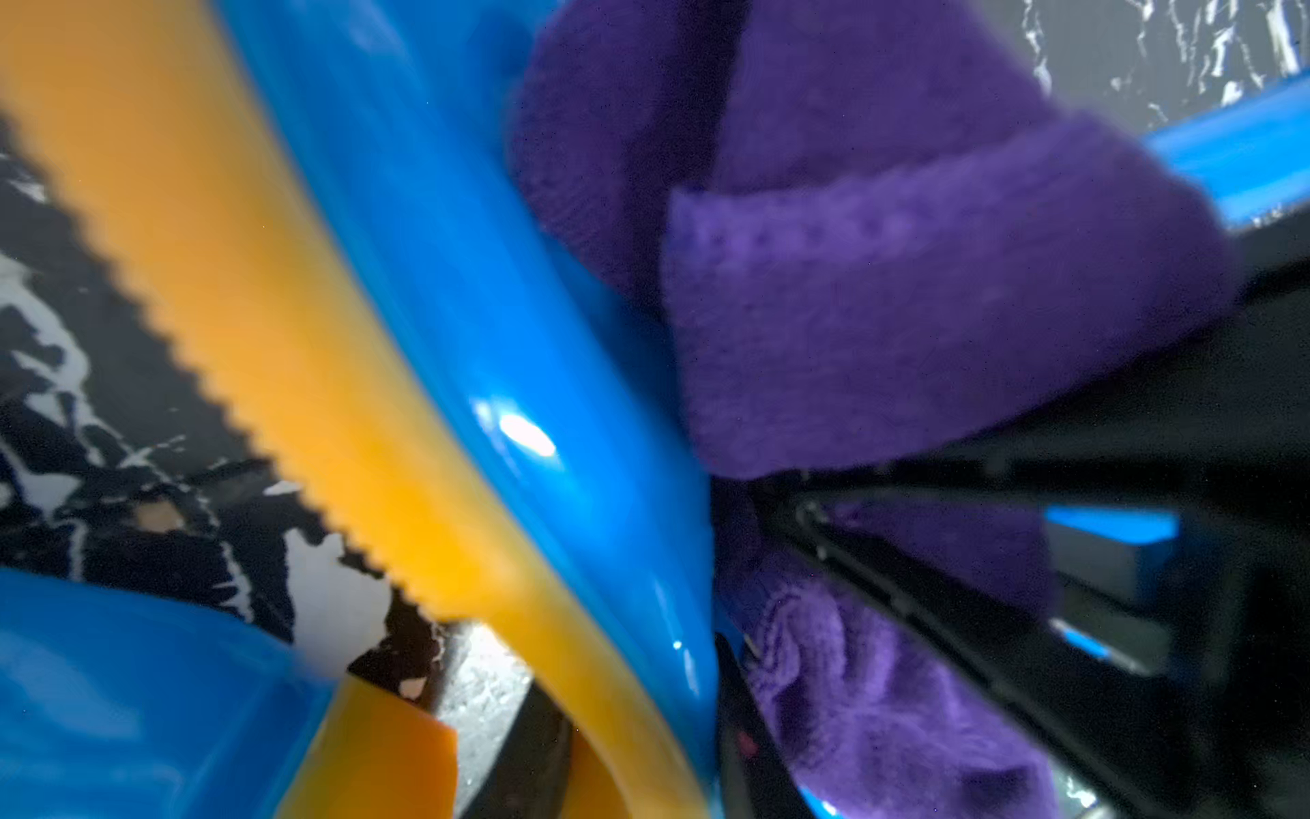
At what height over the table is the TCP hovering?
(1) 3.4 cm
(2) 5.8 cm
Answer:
1
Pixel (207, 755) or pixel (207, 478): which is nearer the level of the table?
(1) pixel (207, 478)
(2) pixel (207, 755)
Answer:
1
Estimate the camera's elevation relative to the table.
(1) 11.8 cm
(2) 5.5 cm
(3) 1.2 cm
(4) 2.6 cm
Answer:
1
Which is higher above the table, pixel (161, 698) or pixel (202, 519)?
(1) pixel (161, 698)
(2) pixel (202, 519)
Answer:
1
